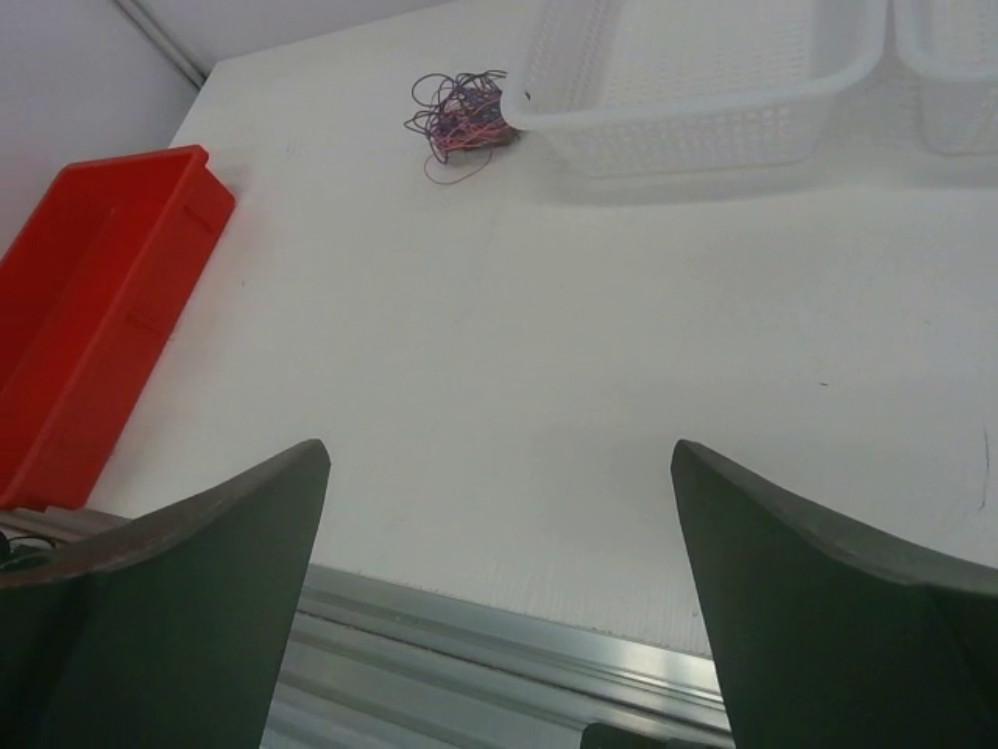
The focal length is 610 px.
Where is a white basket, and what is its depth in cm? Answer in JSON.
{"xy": [640, 86], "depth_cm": 58.7}
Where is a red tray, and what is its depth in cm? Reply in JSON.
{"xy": [105, 261], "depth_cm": 83.7}
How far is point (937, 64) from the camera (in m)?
0.359
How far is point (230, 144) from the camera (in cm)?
85.9
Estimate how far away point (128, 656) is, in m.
0.070
